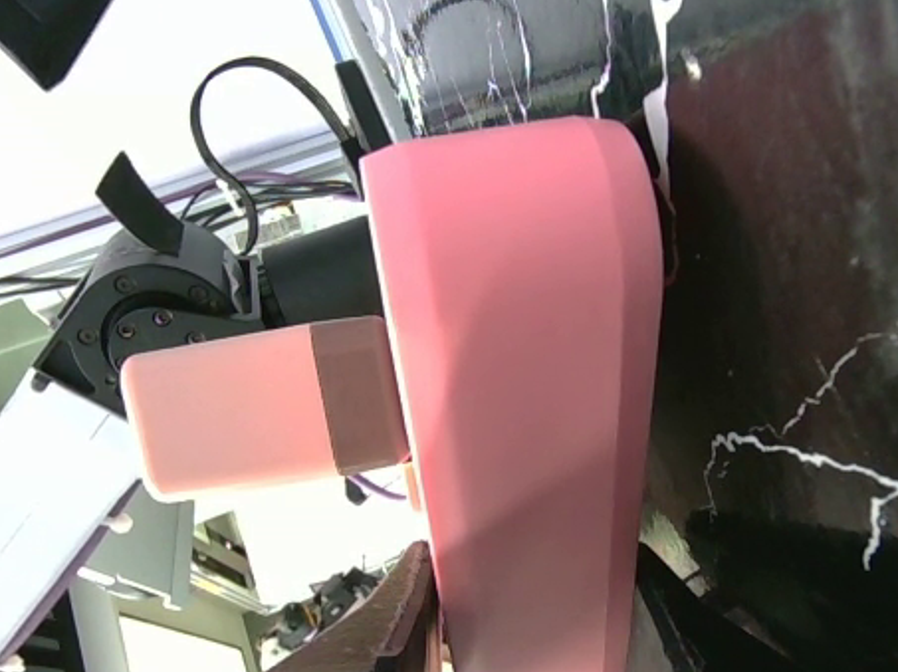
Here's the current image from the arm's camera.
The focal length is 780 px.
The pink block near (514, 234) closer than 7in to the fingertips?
Yep.
